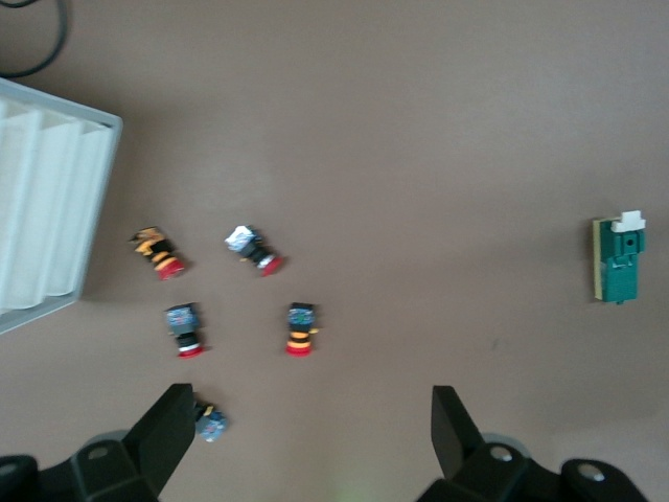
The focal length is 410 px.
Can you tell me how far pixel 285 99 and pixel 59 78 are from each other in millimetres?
324

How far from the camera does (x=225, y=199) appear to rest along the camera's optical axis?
597 mm

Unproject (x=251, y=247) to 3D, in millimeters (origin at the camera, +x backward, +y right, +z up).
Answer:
(-580, -124, 12)

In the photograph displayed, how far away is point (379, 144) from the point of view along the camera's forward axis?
583mm

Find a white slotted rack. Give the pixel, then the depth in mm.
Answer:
[43,209], 496 mm

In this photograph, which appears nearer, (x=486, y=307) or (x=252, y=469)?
(x=486, y=307)

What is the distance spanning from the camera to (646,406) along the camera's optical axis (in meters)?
0.647

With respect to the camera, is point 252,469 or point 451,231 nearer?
point 451,231

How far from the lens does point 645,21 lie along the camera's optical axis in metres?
0.554

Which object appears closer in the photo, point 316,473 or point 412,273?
point 412,273

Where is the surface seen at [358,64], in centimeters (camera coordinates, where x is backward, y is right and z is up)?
(-56.5, 2.8, 26.8)

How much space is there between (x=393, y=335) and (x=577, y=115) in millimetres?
417

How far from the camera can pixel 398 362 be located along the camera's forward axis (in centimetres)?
63.7

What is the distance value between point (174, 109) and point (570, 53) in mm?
564

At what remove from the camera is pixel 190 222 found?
0.603m

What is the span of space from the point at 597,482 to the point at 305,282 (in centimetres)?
53.6

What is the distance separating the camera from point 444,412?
13.0cm

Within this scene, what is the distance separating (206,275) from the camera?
61.6cm
